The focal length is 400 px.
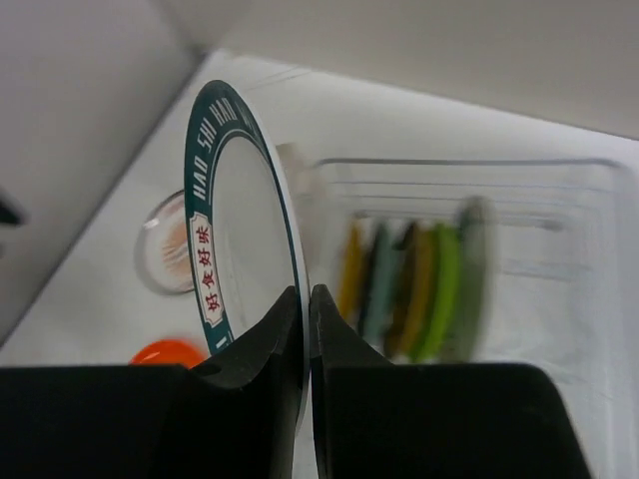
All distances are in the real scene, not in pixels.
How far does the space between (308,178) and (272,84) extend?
331 mm

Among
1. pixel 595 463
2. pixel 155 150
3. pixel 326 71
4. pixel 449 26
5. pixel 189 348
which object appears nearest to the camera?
pixel 595 463

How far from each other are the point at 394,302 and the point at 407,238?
0.06 m

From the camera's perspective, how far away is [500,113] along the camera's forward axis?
0.53 metres

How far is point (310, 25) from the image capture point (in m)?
0.58

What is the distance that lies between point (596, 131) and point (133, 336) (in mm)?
679

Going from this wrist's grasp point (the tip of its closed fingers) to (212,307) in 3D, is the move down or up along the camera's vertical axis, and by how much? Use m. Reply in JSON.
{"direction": "down", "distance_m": 0.023}

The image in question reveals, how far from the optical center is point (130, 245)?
641 mm

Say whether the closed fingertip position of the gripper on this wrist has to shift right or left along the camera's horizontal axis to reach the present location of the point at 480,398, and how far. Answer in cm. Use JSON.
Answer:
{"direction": "right", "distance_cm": 1.8}

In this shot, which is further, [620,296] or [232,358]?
[620,296]

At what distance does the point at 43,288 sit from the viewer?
2.208 feet

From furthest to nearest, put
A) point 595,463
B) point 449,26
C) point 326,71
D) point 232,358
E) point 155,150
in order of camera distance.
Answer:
point 155,150 → point 326,71 → point 449,26 → point 595,463 → point 232,358

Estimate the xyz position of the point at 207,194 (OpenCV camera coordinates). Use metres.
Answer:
(-0.069, -0.029, 0.240)

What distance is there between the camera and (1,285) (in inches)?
26.88

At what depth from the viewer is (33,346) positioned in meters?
0.62

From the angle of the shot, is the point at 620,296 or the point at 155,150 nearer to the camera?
the point at 620,296

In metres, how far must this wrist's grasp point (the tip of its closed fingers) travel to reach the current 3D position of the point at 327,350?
0.07

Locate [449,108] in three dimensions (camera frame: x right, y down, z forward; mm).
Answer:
(183, -192, 561)

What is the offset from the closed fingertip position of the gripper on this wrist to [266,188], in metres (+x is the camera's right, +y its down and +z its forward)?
(-0.021, -0.045, 0.040)

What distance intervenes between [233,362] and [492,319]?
0.42 meters

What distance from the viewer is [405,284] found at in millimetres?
357

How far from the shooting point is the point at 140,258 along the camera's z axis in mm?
624

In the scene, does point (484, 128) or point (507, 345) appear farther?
point (484, 128)

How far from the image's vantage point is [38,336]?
0.63 metres

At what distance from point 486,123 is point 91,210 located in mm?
711

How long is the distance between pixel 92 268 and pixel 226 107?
0.59m

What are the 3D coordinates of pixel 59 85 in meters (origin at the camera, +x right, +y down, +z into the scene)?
(-0.437, -0.262, 0.650)
